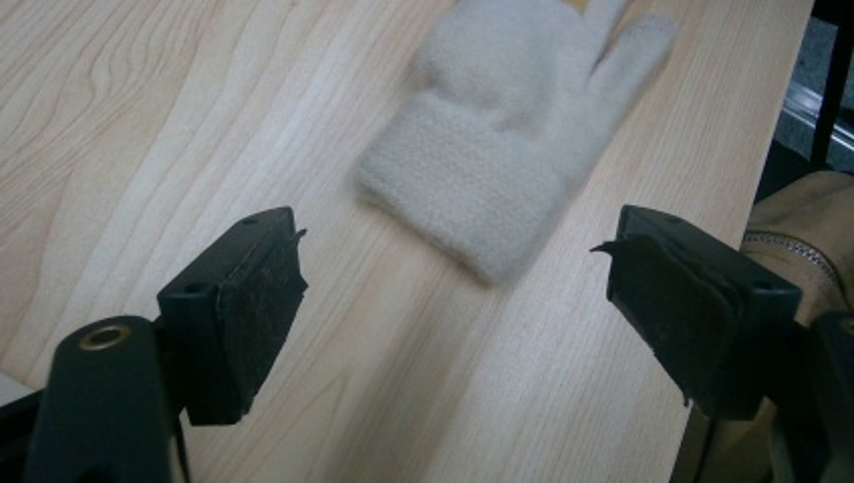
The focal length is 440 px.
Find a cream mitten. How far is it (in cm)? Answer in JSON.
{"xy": [476, 166], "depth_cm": 16.9}
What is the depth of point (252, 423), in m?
0.150
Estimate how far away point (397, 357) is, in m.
0.161
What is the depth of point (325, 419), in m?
0.152
